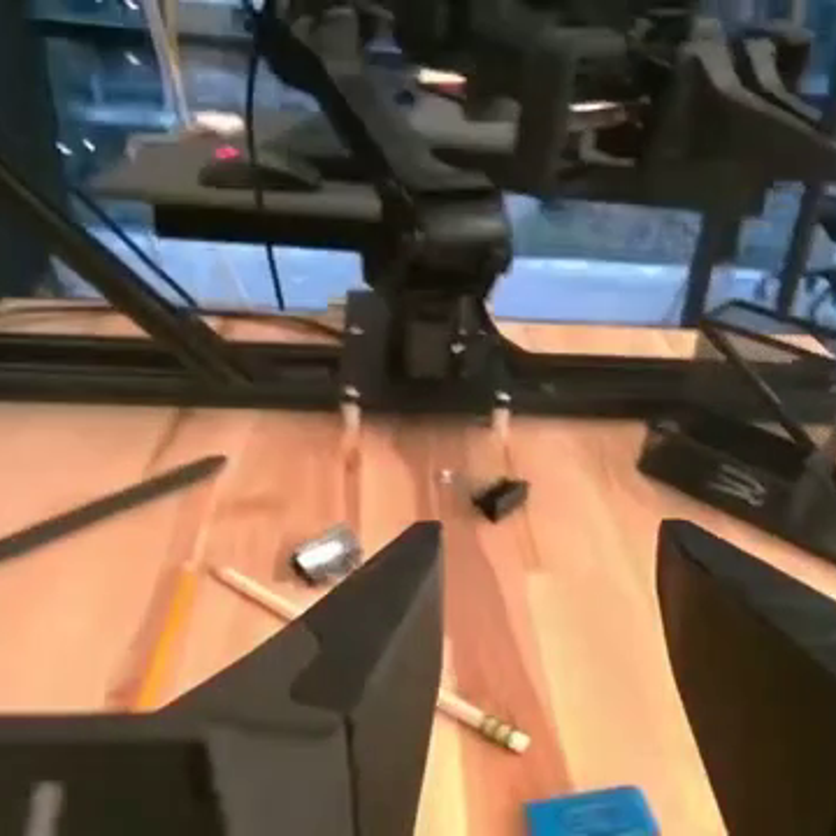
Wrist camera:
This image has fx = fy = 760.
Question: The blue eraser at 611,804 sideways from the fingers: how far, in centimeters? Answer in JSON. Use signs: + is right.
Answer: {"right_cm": 3.5}

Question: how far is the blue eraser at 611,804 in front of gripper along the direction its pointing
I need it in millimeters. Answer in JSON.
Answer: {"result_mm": 121}

